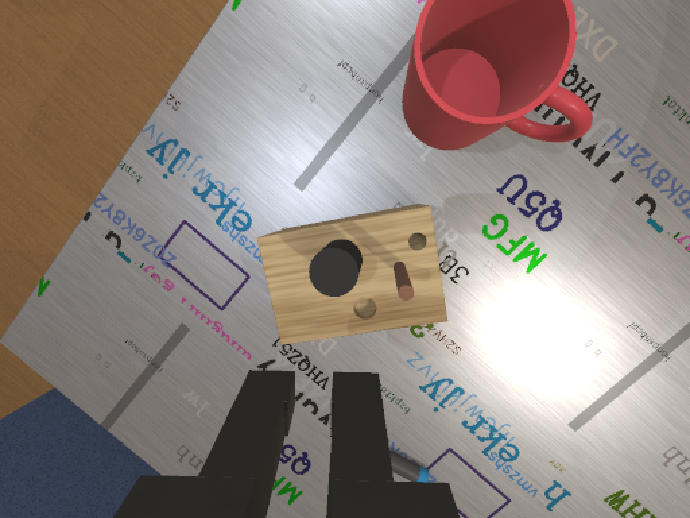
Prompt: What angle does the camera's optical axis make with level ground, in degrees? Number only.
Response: 79

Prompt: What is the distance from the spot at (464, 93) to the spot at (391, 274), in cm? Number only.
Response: 14.4

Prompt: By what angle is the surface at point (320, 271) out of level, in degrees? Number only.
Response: 0

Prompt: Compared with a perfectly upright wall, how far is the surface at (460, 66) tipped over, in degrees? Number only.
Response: 90

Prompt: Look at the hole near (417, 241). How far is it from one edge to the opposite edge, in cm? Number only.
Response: 1.1

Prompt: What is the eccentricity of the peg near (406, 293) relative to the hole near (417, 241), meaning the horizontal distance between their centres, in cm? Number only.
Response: 1.9

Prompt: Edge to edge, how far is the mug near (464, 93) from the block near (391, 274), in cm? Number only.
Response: 4.2

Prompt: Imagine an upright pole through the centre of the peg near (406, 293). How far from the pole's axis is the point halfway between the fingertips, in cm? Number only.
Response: 3.7

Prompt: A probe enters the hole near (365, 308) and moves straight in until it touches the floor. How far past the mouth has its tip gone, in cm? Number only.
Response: 0.8

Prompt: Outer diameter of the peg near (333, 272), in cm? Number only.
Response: 2.6

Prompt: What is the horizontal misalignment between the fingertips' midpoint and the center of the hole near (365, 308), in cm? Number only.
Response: 1.4

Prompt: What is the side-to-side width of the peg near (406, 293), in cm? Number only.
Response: 0.7

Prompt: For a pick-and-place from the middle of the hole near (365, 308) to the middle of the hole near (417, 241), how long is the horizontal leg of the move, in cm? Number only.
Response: 5.3

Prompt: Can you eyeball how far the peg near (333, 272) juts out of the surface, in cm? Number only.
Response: 3.8

